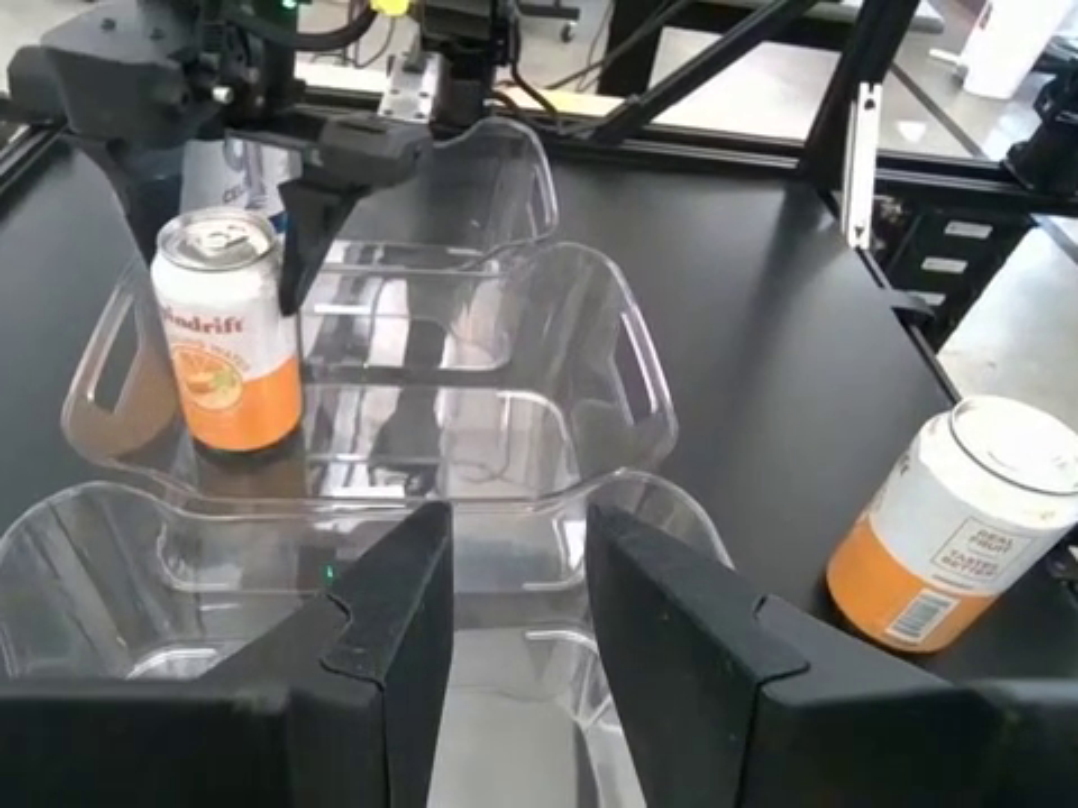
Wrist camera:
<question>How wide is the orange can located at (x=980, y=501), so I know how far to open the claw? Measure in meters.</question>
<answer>0.07 meters</answer>
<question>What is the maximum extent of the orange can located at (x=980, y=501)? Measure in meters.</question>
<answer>0.13 meters</answer>
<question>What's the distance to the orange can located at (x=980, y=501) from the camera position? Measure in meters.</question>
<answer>0.29 meters</answer>
